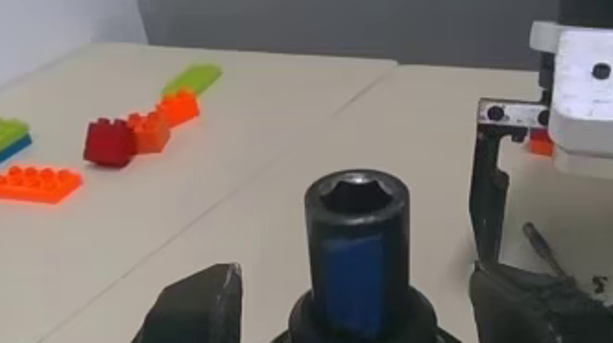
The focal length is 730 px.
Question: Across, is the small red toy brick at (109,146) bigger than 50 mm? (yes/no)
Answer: no

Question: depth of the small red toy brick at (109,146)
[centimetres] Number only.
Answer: 49

